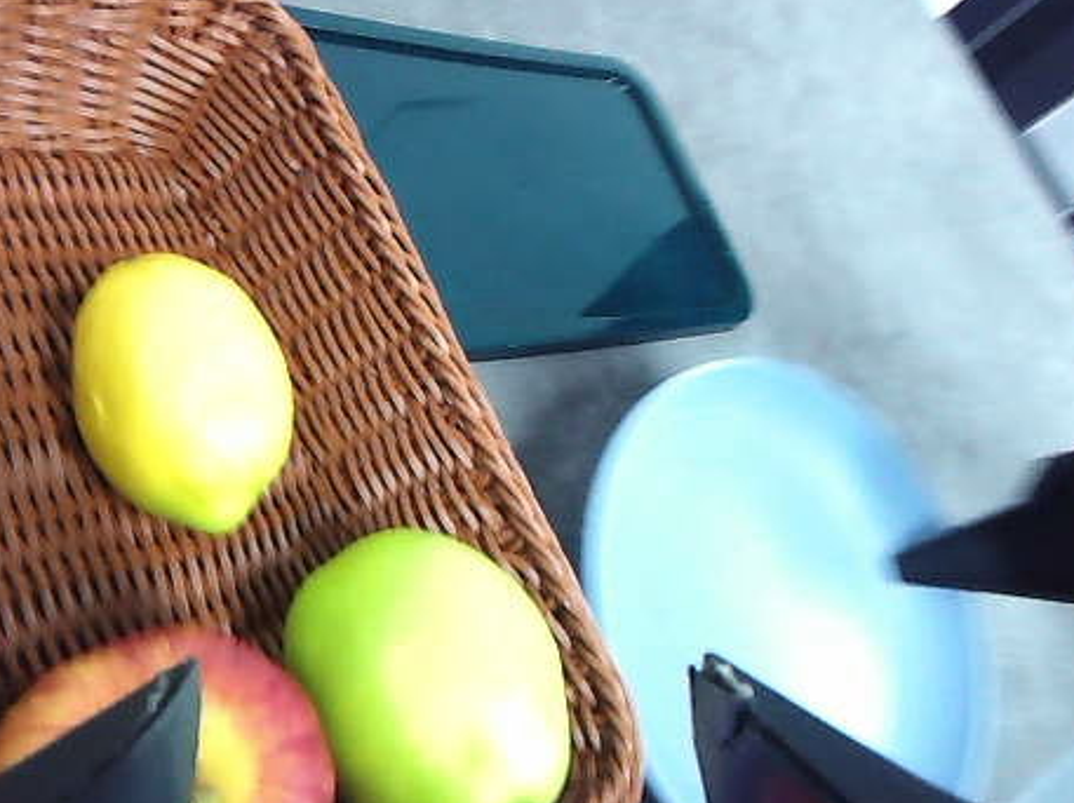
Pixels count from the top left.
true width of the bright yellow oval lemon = 2in
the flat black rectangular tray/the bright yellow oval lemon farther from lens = the flat black rectangular tray
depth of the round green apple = 10in
